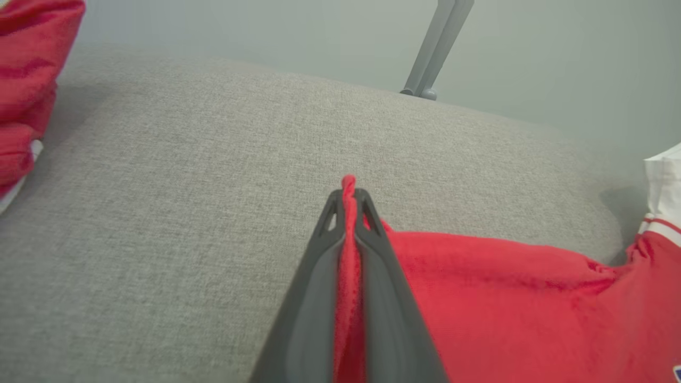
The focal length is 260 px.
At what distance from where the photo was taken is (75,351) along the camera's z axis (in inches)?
3.53

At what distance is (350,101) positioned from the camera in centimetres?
24.3

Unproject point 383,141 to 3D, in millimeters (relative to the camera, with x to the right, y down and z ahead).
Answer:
(34, -35, 210)

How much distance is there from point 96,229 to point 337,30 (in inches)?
20.27

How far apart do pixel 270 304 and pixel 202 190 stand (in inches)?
2.88

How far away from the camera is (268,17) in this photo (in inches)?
19.01

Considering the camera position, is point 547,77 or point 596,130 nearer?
point 547,77

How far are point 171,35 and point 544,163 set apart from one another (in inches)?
25.15

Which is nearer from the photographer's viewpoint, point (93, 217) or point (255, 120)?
point (93, 217)

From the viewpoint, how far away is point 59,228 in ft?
0.38

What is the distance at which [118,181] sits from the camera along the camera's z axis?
13.7 cm

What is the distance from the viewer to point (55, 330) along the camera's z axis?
92mm

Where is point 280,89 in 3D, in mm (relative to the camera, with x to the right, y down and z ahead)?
(-53, -85, 232)

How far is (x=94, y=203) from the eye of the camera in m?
0.13

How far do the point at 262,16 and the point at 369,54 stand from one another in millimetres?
220

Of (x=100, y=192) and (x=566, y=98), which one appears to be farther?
(x=566, y=98)

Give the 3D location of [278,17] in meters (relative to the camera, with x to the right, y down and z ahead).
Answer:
(-0.116, -0.313, 0.485)

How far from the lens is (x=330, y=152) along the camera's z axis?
0.19m

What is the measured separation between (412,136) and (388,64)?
405mm

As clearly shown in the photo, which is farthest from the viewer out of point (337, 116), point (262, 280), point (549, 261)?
point (337, 116)

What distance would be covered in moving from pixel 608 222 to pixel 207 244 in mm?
289

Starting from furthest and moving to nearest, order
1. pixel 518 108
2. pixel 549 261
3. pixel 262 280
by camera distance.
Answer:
pixel 518 108 → pixel 549 261 → pixel 262 280

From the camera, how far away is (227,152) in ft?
0.55
